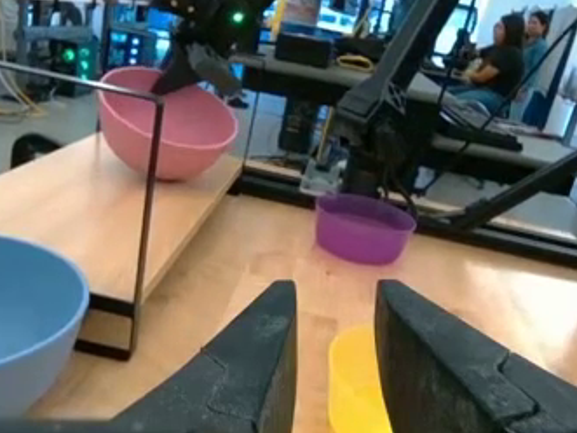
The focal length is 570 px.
<question>how far past the surface at (290, 240) is the surface at (44, 28), depth-wise
(a) 210.8 cm
(b) 350.1 cm
(c) 126.9 cm
(d) 76.4 cm</question>
<answer>b</answer>
<question>For this image, determine the depth of the surface at (427, 128).
(a) 104.2 cm
(b) 54.3 cm
(c) 200.0 cm</question>
<answer>a</answer>
<question>The surface at (30, 20) and the surface at (347, 229): which of them is farther from the lens?
(a) the surface at (347, 229)
(b) the surface at (30, 20)</question>
<answer>b</answer>
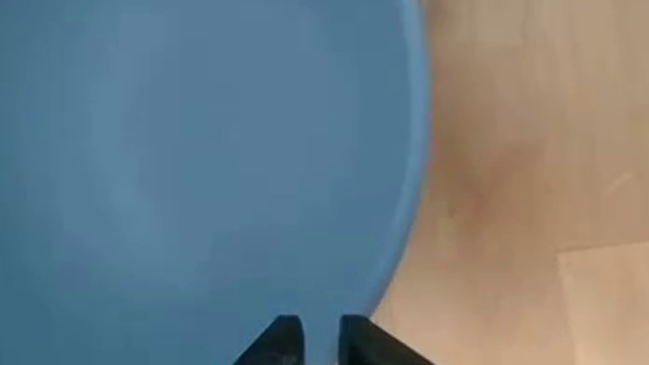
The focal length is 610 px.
<question>For this image, determine the depth of the surface at (211, 99).
(a) 10.1 cm
(b) 29.7 cm
(c) 17.3 cm</question>
<answer>c</answer>
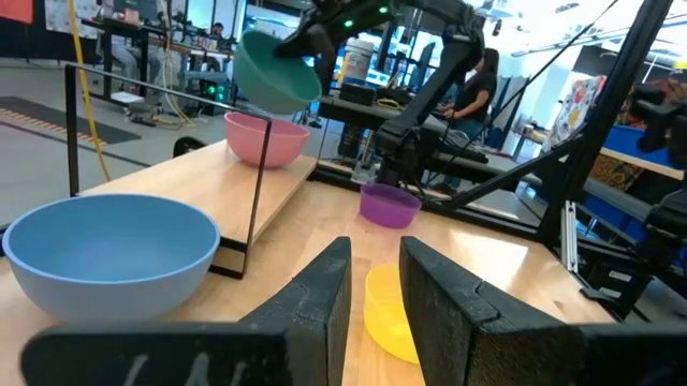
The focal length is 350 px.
<question>For this image, determine the depth of the surface at (478, 181).
(a) 56.5 cm
(b) 108.7 cm</question>
<answer>b</answer>
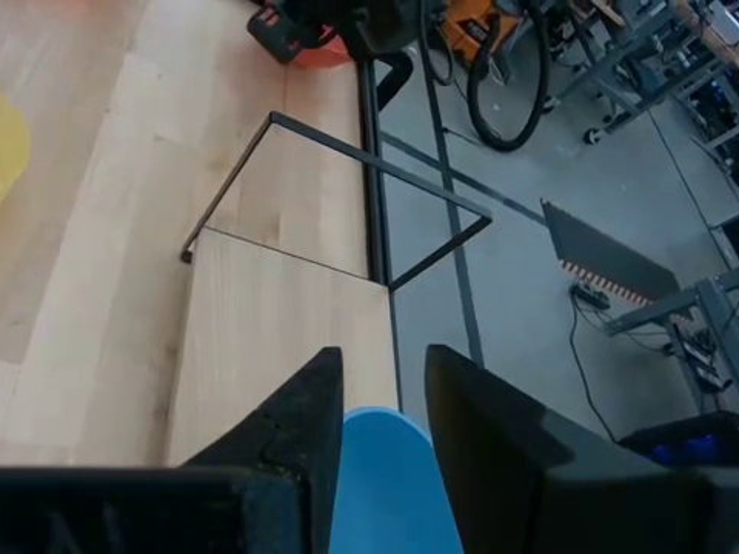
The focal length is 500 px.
<question>For this image, determine the depth of the surface at (327, 173).
(a) 60.1 cm
(b) 18.6 cm
(c) 33.5 cm
(d) 108.0 cm</question>
<answer>a</answer>
